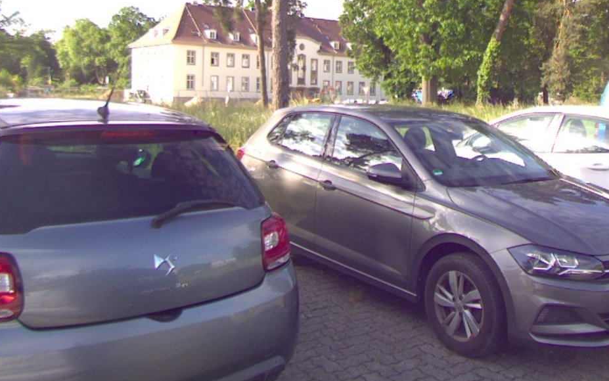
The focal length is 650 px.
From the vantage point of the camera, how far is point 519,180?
447 centimetres

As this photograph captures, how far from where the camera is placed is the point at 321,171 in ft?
17.1

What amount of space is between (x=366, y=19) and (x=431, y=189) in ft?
219

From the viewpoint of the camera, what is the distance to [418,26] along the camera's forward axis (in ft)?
131

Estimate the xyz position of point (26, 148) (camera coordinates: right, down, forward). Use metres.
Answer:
(-1.13, -0.17, 2.73)

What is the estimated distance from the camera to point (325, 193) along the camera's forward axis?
17.0 ft

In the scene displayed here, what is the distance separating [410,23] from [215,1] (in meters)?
18.1

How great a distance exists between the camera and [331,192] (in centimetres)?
511

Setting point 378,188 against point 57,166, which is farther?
point 378,188

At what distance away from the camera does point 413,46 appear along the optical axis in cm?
4227

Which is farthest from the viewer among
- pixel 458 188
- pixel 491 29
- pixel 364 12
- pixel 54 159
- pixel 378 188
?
pixel 364 12

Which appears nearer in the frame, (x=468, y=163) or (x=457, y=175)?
(x=457, y=175)

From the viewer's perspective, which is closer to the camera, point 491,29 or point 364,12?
point 491,29

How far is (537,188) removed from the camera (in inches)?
167

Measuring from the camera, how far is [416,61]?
4513 cm

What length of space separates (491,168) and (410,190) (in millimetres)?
772

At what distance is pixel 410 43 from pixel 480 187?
127 ft

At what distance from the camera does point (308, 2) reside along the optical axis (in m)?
52.4

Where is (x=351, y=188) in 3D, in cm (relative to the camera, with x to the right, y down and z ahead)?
(36, -2, 487)

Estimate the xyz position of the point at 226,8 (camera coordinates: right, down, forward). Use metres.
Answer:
(-6.27, -14.28, 52.46)

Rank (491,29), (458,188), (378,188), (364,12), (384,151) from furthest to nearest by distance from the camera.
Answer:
(364,12) → (491,29) → (384,151) → (378,188) → (458,188)

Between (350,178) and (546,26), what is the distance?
37.8m

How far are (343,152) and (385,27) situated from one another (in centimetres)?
3888
